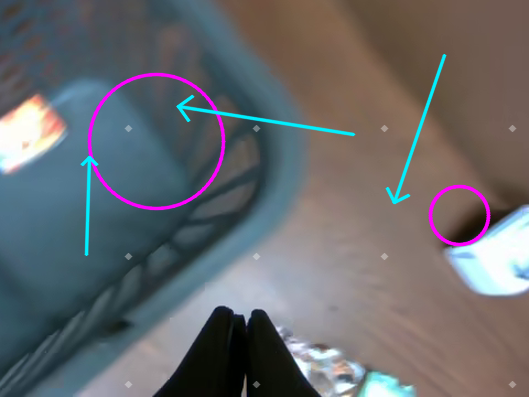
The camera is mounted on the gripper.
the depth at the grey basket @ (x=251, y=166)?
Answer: 10.0 inches
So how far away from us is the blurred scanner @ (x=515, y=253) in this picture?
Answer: 20.3 inches
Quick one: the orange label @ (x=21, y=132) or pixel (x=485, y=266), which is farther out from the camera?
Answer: Pixel (x=485, y=266)
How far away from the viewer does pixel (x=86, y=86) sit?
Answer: 16.9 inches
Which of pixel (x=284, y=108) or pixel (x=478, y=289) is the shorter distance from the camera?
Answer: Pixel (x=284, y=108)
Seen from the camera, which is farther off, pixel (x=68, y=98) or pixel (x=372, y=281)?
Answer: Pixel (x=372, y=281)
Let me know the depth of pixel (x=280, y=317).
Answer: 19.3 inches
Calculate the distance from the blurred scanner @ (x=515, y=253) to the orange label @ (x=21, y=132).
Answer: 25.7 inches
